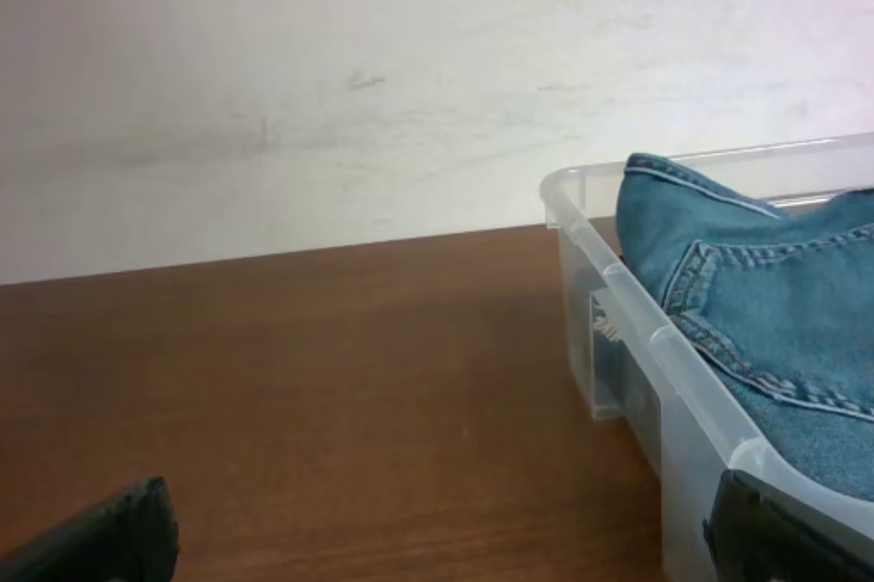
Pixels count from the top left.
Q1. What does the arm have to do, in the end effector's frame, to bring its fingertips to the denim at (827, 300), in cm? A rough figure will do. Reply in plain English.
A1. Move 18 cm to the right, 4 cm down and 16 cm forward.

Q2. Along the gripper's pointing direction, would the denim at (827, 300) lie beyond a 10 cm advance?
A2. Yes

